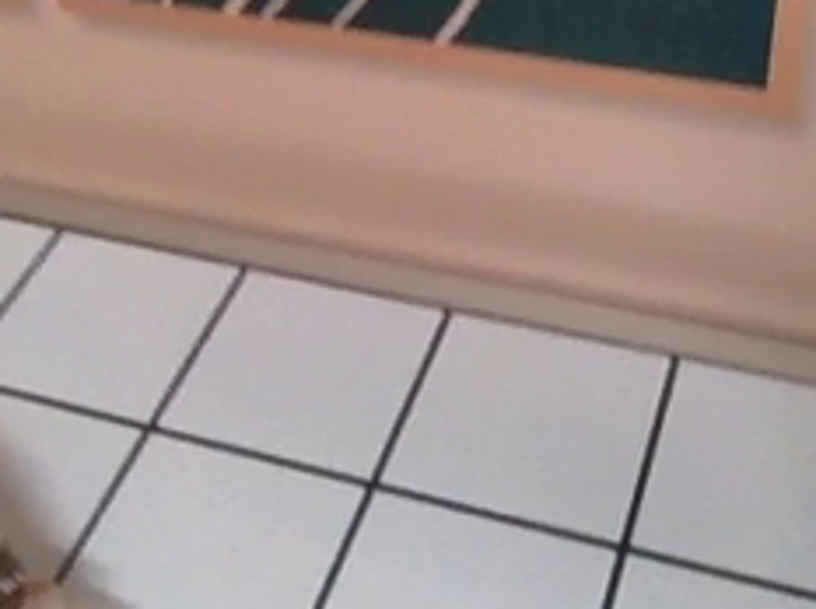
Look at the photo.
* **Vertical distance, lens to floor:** 17.5 inches.
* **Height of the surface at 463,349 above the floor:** 0.0 inches.
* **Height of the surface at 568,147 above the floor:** 2.7 inches.
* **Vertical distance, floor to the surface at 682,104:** 3.9 inches.
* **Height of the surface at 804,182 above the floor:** 2.7 inches.
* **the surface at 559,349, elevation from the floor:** 0.0 inches.
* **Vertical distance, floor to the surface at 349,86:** 3.2 inches.
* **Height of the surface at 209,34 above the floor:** 3.9 inches.
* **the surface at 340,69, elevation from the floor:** 3.6 inches.
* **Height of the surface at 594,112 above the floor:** 3.5 inches.
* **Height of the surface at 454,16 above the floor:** 5.0 inches.
